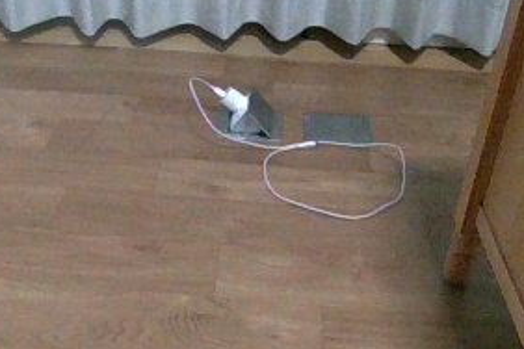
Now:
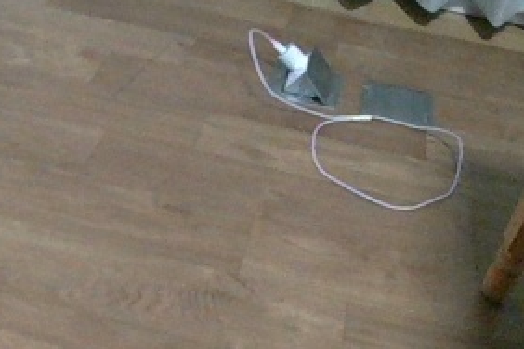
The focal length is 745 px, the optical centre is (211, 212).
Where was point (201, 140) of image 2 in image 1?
[159, 184]
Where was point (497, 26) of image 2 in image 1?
[416, 50]
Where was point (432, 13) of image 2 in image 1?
[355, 46]
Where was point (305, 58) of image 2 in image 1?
[245, 99]
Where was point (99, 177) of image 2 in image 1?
[66, 230]
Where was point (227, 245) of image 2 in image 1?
[199, 273]
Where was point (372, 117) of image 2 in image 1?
[316, 143]
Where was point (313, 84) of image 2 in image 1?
[256, 121]
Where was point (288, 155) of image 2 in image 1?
[244, 186]
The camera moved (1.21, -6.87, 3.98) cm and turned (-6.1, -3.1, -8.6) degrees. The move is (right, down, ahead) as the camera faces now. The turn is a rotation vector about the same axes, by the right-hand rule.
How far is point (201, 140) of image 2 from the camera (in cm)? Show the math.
Same point in image 1: (159, 184)
Lens distortion: small
Corrected for the turn = (159, 184) rotated by (6.1, 3.1, 8.6) degrees = (210, 100)
Parallax in y = 100 - 140 = -40 px
Pixels from centre = 100 - 212 = -112 px
Depth = (focal length · move down - pixels from centre · move ahead) / parallax = (745 · (-6.87) - (-112) · 3.98) / (-40) = (-5118.15 - (-445.76)) / (-40) = -4672.39 / (-40) = 116.8 cm
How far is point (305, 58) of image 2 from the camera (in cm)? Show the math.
Same point in image 1: (245, 99)
Lens distortion: small
Corrected for the turn = (245, 99) rotated by (6.1, 3.1, 8.6) degrees = (310, 25)
Parallax in y = 25 - 58 = -33 px
Pixels from centre = 25 - 212 = -187 px
Depth = (focal length · move down - pixels from centre · move ahead) / parallax = (745 · (-6.87) - (-187) · 3.98) / (-33) = (-5118.15 - (-744.26)) / (-33) = -4373.89 / (-33) = 132.5 cm
